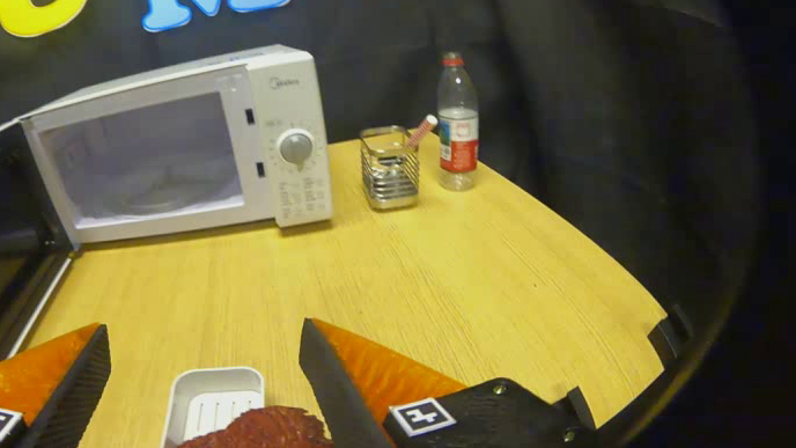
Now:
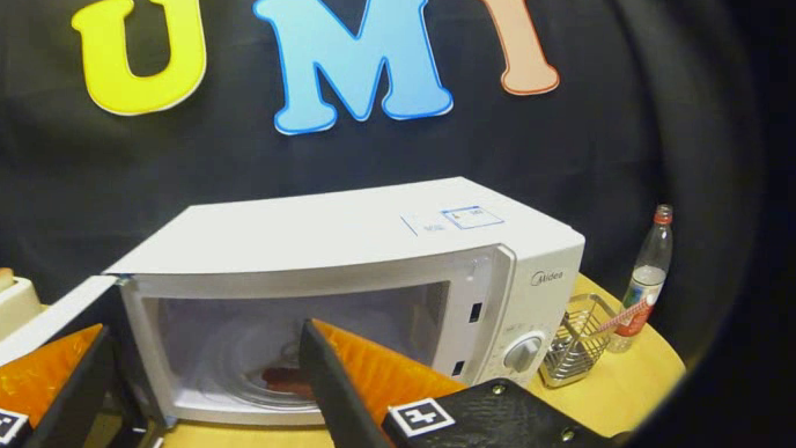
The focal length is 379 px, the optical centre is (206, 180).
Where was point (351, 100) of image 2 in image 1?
[201, 1]
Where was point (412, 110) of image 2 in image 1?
[254, 4]
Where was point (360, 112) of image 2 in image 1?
[210, 10]
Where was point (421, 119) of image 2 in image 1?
[263, 11]
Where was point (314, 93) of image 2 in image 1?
out of view
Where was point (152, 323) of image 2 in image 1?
[46, 145]
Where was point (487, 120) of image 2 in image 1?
[326, 9]
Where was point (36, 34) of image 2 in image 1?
out of view
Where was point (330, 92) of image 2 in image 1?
out of view
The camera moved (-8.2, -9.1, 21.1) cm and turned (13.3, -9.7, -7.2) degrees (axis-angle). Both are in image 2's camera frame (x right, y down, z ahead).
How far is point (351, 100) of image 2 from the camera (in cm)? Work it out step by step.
Same point in image 1: (201, 1)
Lens distortion: too large to triangulate
Depth by eye ≈ 61.1 cm
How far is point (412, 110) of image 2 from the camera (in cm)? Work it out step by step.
Same point in image 1: (254, 4)
Lens distortion: too large to triangulate
Depth by eye ≈ 58.1 cm
